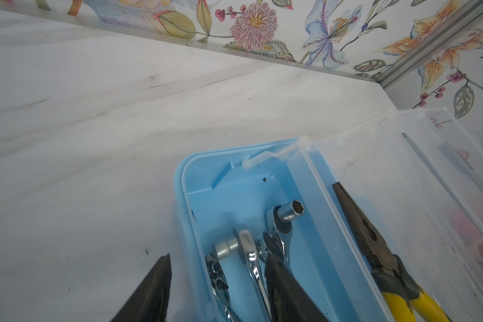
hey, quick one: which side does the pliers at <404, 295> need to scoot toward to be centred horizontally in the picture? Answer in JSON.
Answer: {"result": "left"}
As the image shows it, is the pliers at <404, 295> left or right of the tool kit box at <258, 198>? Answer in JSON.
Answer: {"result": "right"}
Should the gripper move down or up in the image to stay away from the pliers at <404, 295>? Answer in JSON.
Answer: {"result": "up"}
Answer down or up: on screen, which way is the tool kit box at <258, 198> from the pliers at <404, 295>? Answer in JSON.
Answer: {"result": "up"}
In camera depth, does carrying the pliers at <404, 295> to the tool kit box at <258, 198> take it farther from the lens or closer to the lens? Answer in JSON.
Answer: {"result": "farther"}
